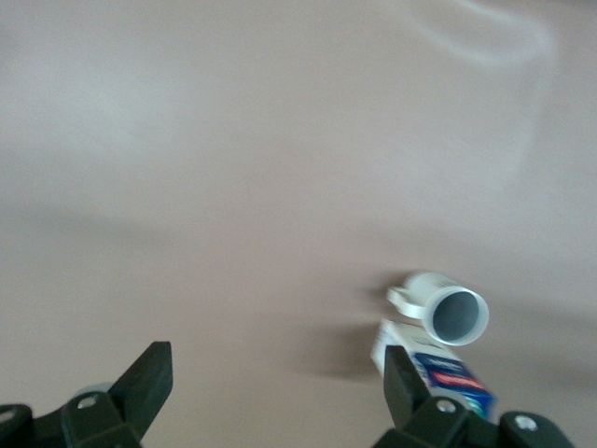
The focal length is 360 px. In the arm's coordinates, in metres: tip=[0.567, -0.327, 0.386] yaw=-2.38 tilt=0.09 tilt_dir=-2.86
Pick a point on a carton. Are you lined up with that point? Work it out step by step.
Carton: pixel (446, 375)
Going straight down, the gripper lands at: (274, 236)
Gap right in the image ≈ 0.205 m
Gap up in the image ≈ -0.158 m
Image right, in the arm's axes = (cos(yaw), sin(yaw)) = (cos(-2.38), sin(-2.38)) = (-0.724, -0.690)
Image up, in the arm's axes = (-sin(yaw), cos(yaw)) = (0.690, -0.724)
Move = gap right × image right + gap up × image up = 0.205 × (-0.724, -0.690) + (-0.158) × (0.690, -0.724) = (-0.257, -0.027) m
Target = tip + move = (0.567, -0.327) + (-0.257, -0.027) = (0.310, -0.354) m
Length of the move = √((-0.257)² + (-0.027)²) = 0.258 m
Lined up (within 0.02 m)? 0.258 ≥ 0.02, so no
